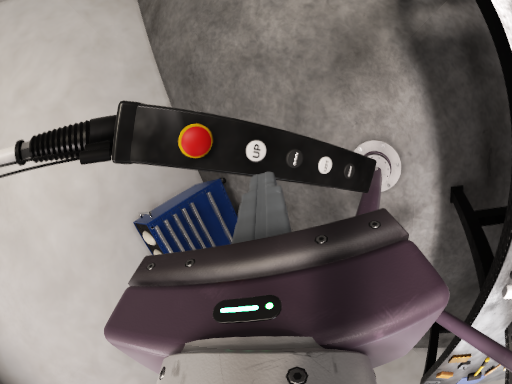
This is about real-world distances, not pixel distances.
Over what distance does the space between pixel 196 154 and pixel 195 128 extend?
27 millimetres

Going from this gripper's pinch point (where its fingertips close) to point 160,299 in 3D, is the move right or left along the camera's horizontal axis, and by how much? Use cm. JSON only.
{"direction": "left", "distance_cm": 4.1}

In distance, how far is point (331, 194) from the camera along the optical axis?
1472 millimetres

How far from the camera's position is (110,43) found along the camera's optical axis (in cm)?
141.9

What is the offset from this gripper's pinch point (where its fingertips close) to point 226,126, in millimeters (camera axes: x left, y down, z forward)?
(41, -67, 30)

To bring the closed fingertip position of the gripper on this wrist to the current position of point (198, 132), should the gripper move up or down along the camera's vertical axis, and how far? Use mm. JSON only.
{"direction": "up", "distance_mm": 54}

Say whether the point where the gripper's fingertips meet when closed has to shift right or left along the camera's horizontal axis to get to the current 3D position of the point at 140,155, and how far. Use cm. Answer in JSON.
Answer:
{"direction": "left", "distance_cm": 13.2}

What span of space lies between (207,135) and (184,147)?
27 millimetres

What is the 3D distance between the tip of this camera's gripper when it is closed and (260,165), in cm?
6.5

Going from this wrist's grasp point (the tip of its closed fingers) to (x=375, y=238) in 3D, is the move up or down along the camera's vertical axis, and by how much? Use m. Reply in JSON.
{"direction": "down", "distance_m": 0.022}

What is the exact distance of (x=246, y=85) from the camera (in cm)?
144.9

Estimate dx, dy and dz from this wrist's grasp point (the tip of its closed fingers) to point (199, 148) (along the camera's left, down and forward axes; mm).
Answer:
(67, -38, 14)

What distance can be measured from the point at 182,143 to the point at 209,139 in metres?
0.03

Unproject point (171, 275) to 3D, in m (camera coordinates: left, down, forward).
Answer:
(0.032, 0.032, 0.068)

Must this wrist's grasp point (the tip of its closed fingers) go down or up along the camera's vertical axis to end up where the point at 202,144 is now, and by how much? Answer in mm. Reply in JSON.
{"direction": "up", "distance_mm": 43}

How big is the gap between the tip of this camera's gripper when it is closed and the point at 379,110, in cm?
121.4

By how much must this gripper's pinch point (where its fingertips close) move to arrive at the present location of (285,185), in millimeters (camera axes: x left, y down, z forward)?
(-241, -48, 1503)

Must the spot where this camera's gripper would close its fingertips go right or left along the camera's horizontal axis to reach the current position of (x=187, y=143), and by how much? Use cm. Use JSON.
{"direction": "left", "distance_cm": 7.8}

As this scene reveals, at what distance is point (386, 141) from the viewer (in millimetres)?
1063

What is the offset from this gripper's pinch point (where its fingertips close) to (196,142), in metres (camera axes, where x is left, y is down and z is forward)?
(0.069, -0.044, 0.011)
